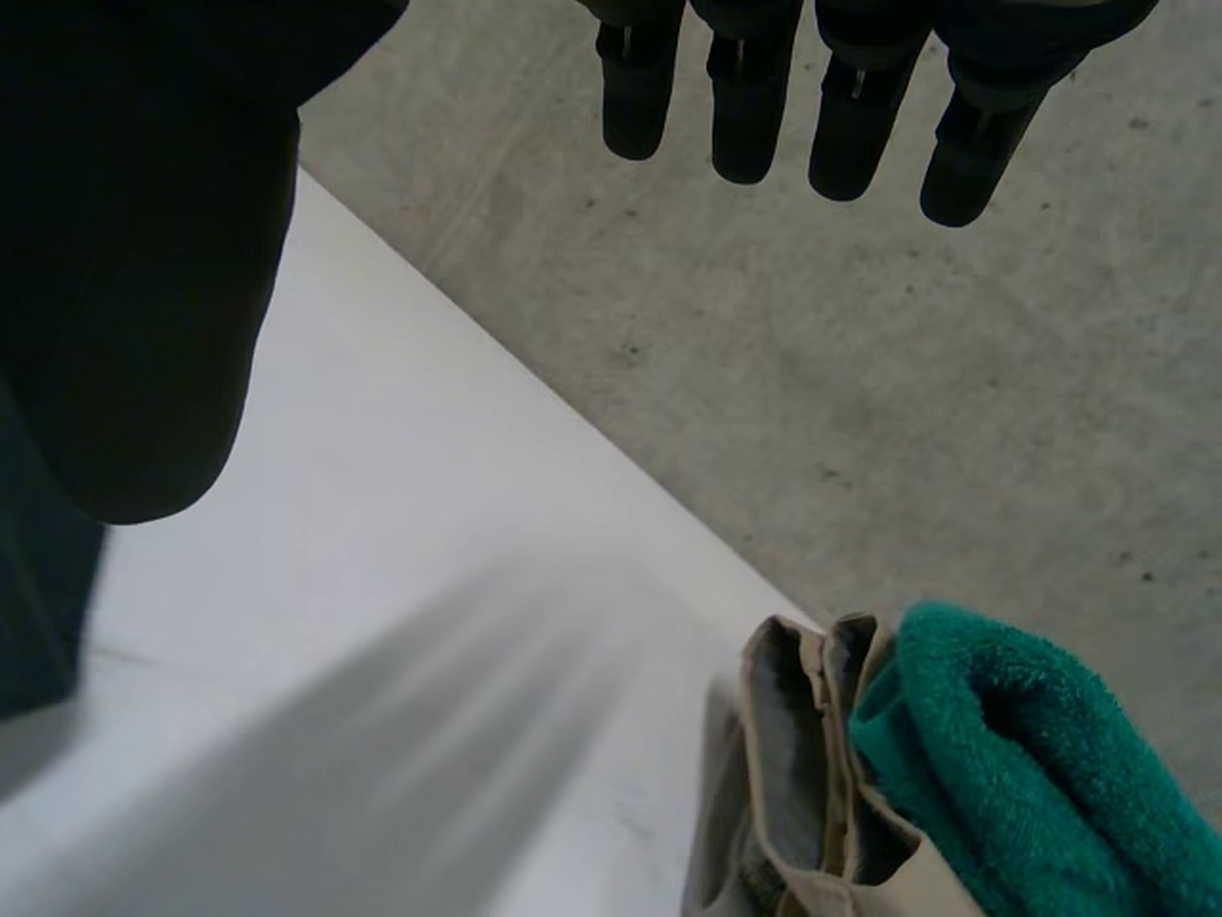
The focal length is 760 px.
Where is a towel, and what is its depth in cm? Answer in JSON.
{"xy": [995, 740], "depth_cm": 22.0}
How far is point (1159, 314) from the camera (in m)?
0.552
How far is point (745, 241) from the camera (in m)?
0.633
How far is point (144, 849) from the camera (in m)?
0.188
